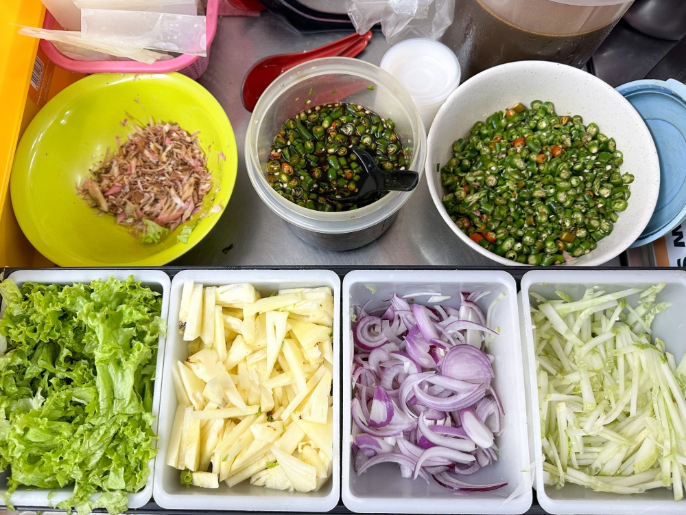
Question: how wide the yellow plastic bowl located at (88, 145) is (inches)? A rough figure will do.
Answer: 8 in

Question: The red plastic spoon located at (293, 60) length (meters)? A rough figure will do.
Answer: 0.13 m

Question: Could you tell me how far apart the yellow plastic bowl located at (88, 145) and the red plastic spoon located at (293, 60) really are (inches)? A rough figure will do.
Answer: 8 in

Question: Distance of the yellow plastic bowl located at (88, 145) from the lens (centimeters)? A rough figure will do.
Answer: 56 cm

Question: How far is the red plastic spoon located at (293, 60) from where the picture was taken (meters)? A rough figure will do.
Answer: 0.59 m

